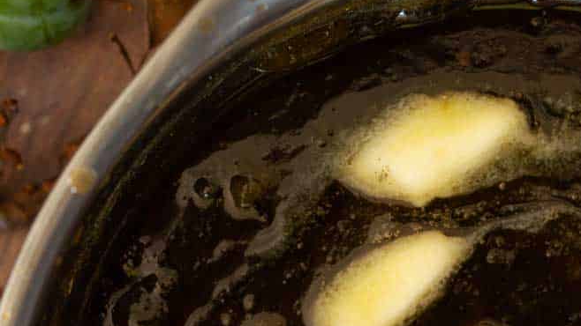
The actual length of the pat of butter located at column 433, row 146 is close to 40 mm.
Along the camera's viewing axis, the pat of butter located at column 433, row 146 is 414 mm out.
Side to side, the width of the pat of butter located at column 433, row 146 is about 22 mm.
